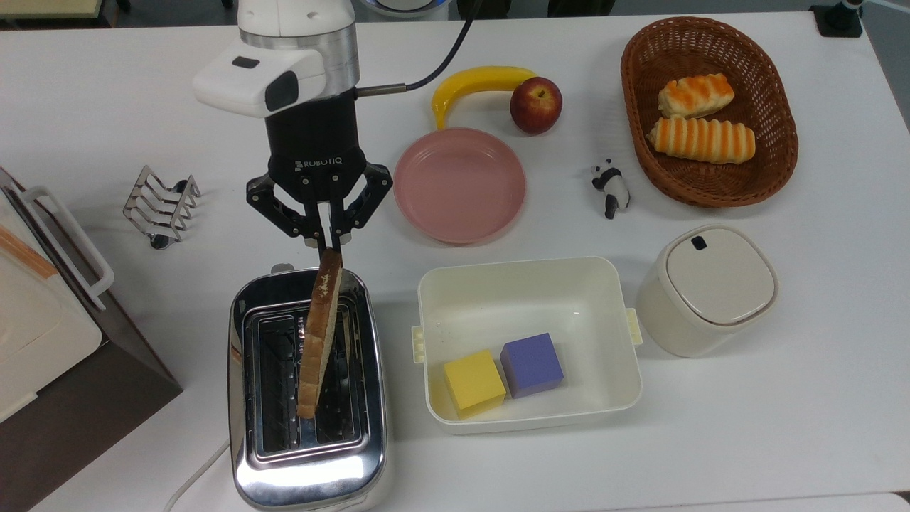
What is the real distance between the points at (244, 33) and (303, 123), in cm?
7.6
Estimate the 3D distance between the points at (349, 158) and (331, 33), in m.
0.12
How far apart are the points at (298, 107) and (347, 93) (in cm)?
4.6
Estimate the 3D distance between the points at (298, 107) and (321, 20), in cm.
7.2
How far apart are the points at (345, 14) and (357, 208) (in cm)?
18.8
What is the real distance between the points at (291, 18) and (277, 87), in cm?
4.9
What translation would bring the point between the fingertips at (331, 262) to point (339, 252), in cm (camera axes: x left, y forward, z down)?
-1.1, -1.8, -1.0
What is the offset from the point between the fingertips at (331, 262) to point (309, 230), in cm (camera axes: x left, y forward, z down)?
1.2, -4.0, -3.0
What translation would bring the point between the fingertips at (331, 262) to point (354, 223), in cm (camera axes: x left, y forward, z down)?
-2.7, -3.2, -3.7
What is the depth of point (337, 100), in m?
0.51
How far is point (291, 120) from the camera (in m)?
0.50
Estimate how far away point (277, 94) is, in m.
0.45
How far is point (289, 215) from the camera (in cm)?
58.6
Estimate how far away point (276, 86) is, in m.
0.44
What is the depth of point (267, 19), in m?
0.45
